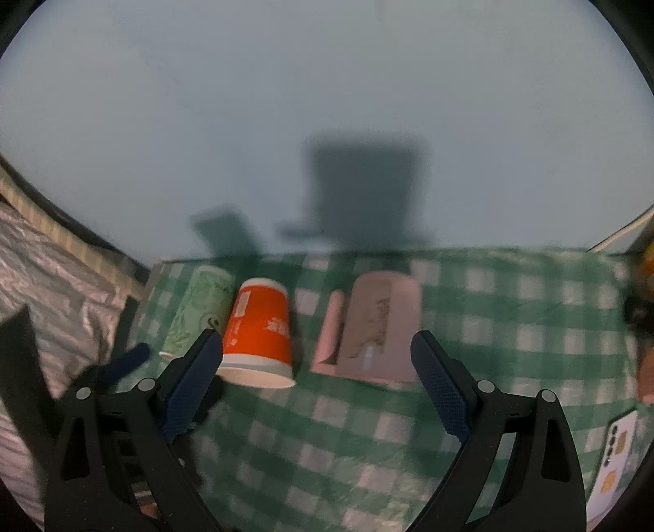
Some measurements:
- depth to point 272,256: 36cm.
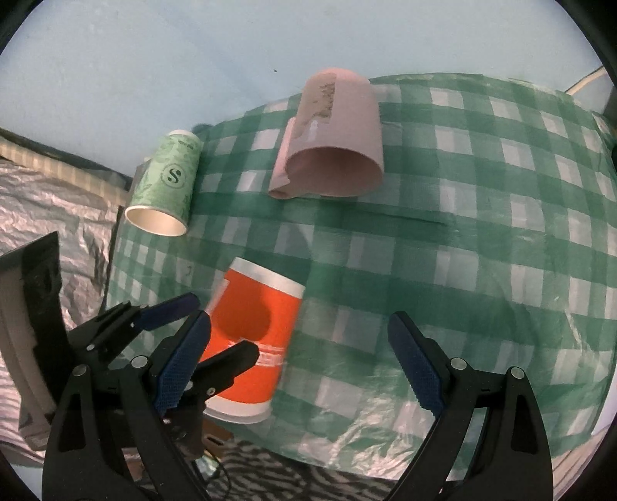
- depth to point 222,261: 24cm.
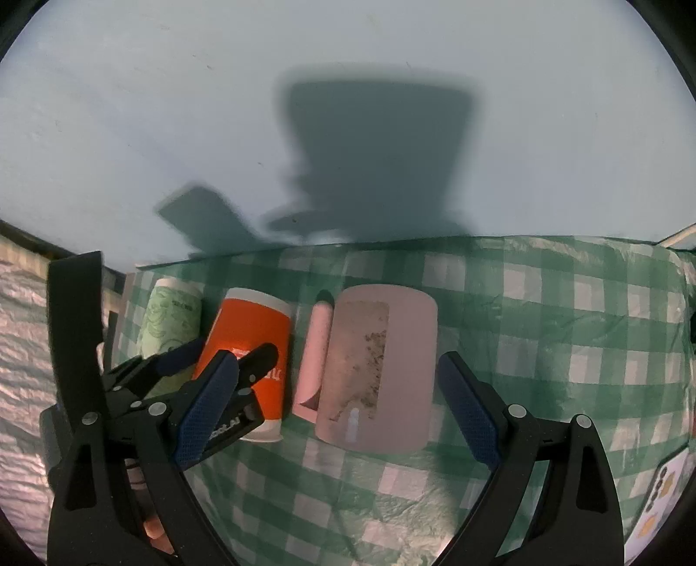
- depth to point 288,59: 8cm.
